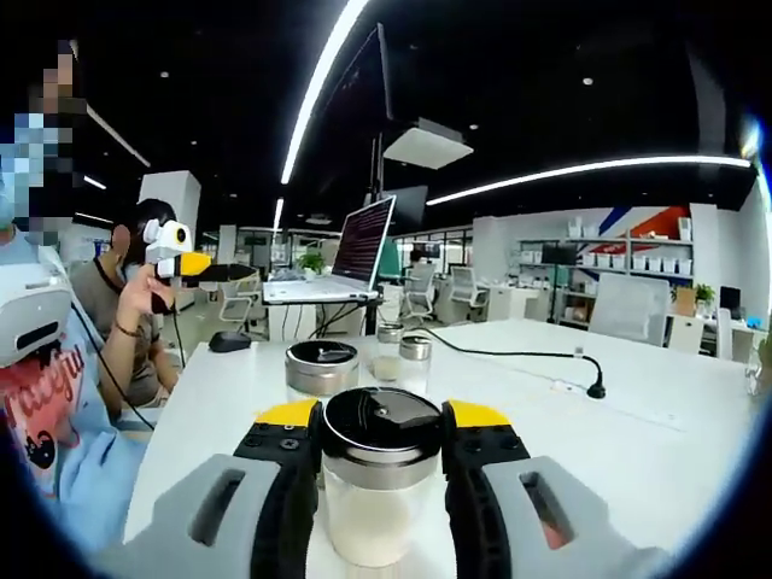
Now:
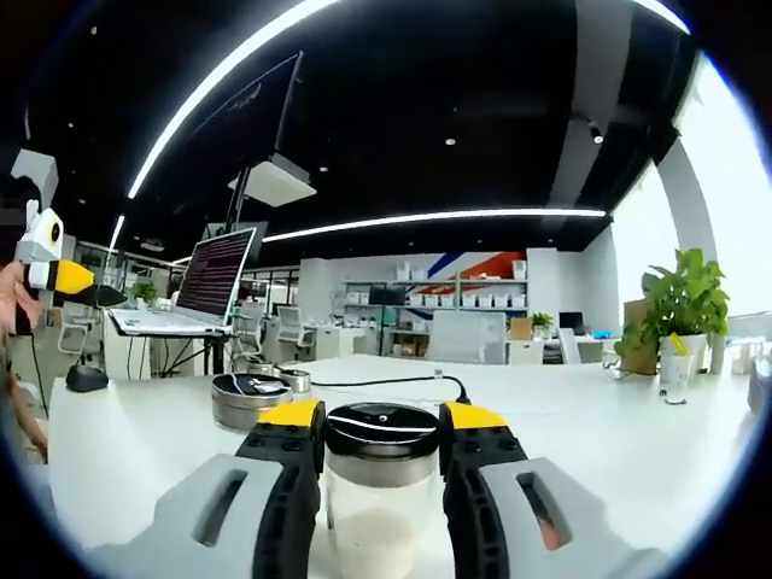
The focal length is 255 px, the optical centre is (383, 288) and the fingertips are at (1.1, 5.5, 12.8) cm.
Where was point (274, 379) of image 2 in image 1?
[349, 348]
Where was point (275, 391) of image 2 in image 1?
[337, 359]
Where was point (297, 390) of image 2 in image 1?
[414, 357]
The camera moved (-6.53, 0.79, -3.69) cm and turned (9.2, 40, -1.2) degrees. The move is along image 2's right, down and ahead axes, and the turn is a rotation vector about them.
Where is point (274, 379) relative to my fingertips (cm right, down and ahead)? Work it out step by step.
Same point in image 1: (349, 348)
Lens distortion: significant, but it mostly cancels in the depth
With the camera's turn undone = (349, 348) rotated by (-9.2, -40, 1.2) degrees = (87, 434)
Shift in x = 87 - 274 = -187 px
Pixels from centre = 87 - 383 = -296 px
Depth = (focal length × move right - pixels from centre × move ahead) / shift = (255 × (-6.53) - (-296) × (-3.69)) / (-187) = (-1665.15 - 1092.24) / (-187) = -2757.39 / (-187) = 14.7 cm
Right of the camera ≈ -7.1 cm
Down from the camera ≈ 6.0 cm
From the fingertips = (right, down, depth) - fingertips = (-7.1, 6.0, 14.7) - (1.1, 5.5, 12.8) = (-8.2, 0.5, 1.9) cm
Is that point where the fingertips would close? no
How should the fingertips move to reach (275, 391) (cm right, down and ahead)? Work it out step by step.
Same point in image 1: (337, 359)
Lens distortion: significant, but it mostly cancels in the depth
With the camera's turn undone = (337, 359) rotated by (-9.2, -40, 1.2) degrees = (54, 460)
Shift in x = 54 - 275 = -221 px
Pixels from centre = 54 - 383 = -329 px
Depth = (focal length × move right - pixels from centre × move ahead) / shift = (255 × (-6.53) - (-329) × (-3.69)) / (-221) = (-1665.15 - 1214.01) / (-221) = -2879.16 / (-221) = 13.0 cm
Right of the camera ≈ -6.3 cm
Down from the camera ≈ 6.0 cm
From the fingertips = (right, down, depth) - fingertips = (-6.3, 6.0, 13.0) - (1.1, 5.5, 12.8) = (-7.4, 0.5, 0.2) cm
Is that point where the fingertips would close? no
